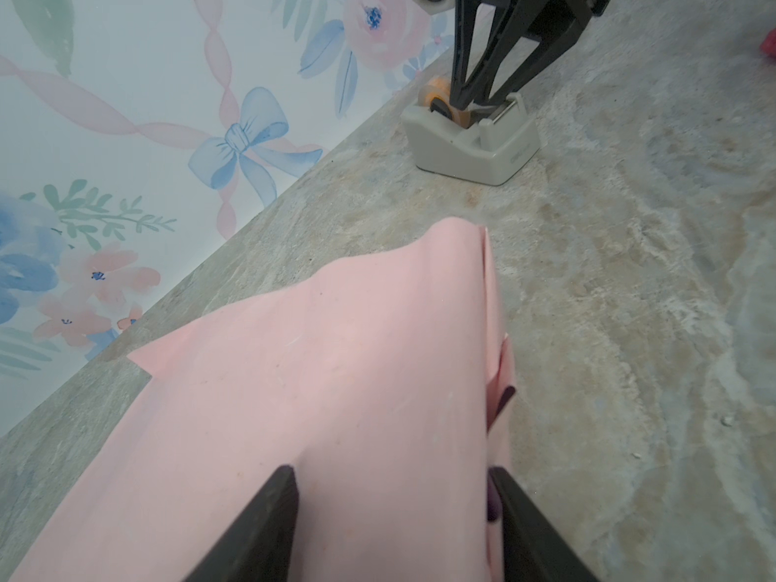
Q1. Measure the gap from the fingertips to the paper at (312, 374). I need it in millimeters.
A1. 42

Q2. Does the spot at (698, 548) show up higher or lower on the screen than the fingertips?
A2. lower

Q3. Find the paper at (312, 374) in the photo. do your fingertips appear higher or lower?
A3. lower

